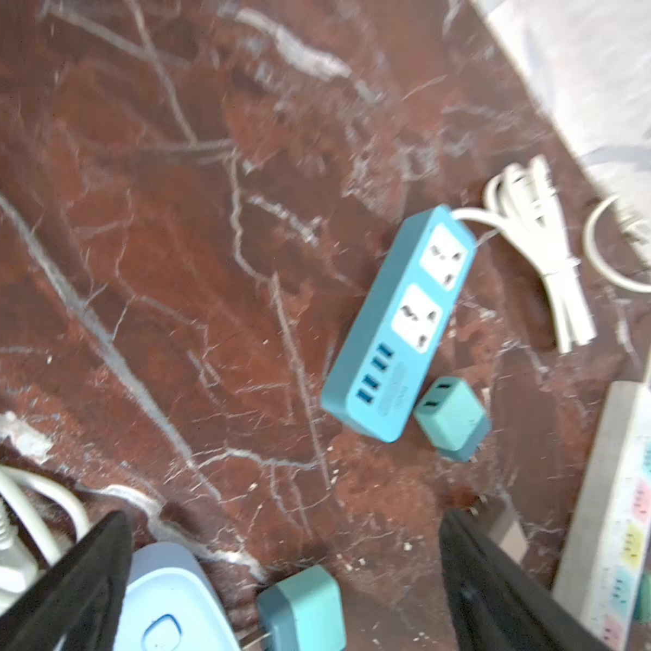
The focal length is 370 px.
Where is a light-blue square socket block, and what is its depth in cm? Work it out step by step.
Location: (379, 371)
Opposite edges: (354, 429), (447, 208)
Span in pixels = √((447 - 354)² + (429 - 208)²) = 240 px
Real span ≈ 16.3 cm
Distance = focal length × real span / span in pixels = 370 × 16.3 / 240 = 25.1 cm
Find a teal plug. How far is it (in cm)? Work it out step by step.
Location: (299, 606)
Opposite edges: (260, 617), (341, 606)
Span in pixels = √((341 - 260)² + (617 - 606)²) = 82 px
Real span ≈ 4.8 cm
Distance = focal length × real span / span in pixels = 370 × 4.8 / 82 = 21.7 cm
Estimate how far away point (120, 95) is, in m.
0.205
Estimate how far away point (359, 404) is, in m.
0.227
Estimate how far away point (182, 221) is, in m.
0.216
